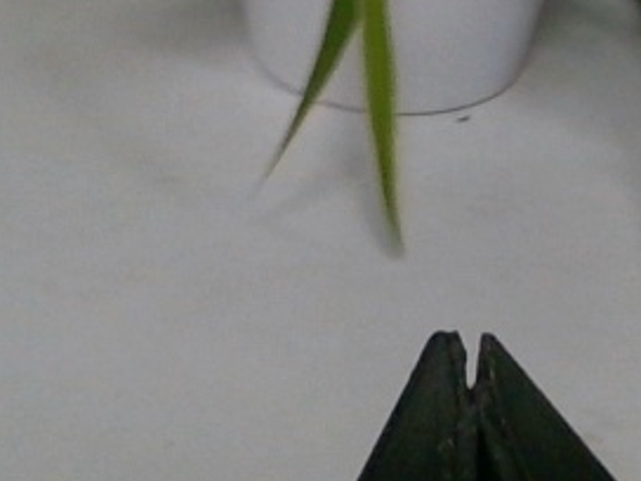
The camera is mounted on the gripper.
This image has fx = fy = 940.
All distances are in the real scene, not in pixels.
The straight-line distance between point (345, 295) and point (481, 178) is 97 millimeters.
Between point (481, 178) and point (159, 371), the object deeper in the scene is point (481, 178).
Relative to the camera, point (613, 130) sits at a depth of 428 millimeters.
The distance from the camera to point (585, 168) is 401 millimeters.
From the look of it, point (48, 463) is 267 millimeters from the camera.
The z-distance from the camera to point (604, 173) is 398 millimeters.
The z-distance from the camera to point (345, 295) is 326 millimeters.
